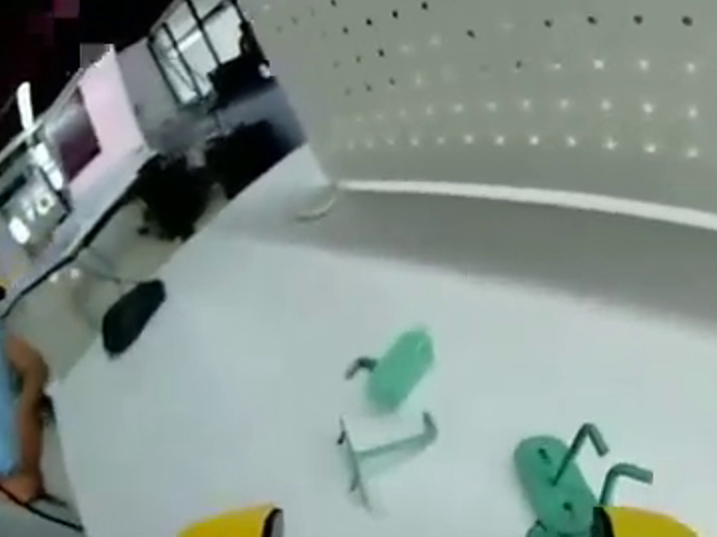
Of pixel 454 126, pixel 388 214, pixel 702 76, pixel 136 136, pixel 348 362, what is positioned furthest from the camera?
pixel 136 136

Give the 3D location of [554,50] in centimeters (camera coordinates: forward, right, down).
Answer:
(19.7, 10.3, -12.7)

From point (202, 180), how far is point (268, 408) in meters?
3.873

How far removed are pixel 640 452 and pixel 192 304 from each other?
15.22 inches

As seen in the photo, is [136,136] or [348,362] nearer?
[348,362]

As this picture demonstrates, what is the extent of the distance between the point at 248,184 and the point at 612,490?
2733 millimetres

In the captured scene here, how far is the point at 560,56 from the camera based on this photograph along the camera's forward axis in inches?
7.77

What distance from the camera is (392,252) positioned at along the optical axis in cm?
30.5

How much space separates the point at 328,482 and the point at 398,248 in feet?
0.571

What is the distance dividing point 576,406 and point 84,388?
0.473 metres

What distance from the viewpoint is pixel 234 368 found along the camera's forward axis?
0.285 meters

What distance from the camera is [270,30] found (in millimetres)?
337

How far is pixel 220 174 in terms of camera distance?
2.686 m

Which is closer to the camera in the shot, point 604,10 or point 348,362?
point 604,10

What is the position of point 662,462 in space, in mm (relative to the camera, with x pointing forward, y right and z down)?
(118, 113, 73)

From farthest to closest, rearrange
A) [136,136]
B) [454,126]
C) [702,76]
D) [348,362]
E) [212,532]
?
[136,136]
[454,126]
[348,362]
[702,76]
[212,532]

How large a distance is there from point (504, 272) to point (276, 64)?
28.7 cm

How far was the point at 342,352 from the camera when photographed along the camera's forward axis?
248mm

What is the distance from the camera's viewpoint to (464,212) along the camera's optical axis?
306 millimetres

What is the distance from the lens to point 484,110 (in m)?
0.261

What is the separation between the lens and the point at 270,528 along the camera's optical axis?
3.54 inches

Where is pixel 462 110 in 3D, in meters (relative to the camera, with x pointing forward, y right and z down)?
(0.272, 0.067, -0.110)

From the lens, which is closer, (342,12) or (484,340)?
(484,340)
